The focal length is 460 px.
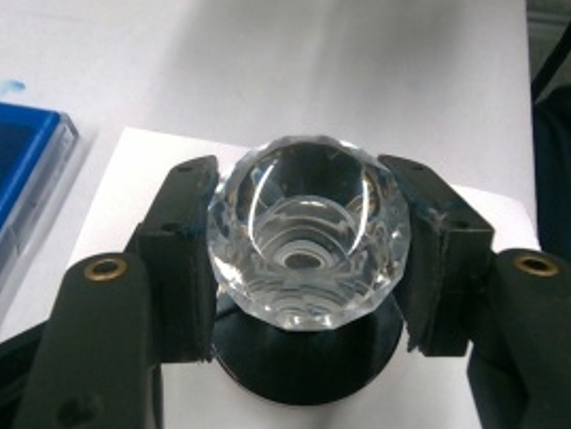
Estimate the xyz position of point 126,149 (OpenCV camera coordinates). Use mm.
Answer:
(-61, -25, 177)

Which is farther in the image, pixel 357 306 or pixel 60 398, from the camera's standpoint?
pixel 357 306

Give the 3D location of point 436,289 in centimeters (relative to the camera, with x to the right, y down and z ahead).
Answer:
(2.6, 1.3, 7.9)

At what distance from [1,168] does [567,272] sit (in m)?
0.180

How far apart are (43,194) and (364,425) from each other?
0.469 ft

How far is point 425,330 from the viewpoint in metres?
0.083

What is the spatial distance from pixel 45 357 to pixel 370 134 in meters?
0.160

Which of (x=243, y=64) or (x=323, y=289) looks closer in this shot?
(x=323, y=289)

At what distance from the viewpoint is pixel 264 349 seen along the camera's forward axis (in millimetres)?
100

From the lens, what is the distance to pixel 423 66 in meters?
0.212

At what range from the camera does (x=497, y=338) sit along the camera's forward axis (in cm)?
7.3

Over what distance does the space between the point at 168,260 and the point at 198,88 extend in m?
0.144

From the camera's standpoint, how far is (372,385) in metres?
0.147

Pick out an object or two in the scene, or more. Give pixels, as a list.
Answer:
- faceted clear crystal knob (308, 230)

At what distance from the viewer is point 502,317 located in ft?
0.230

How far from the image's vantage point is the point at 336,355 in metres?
0.100

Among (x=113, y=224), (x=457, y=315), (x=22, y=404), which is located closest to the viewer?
(x=22, y=404)

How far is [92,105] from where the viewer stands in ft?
0.660
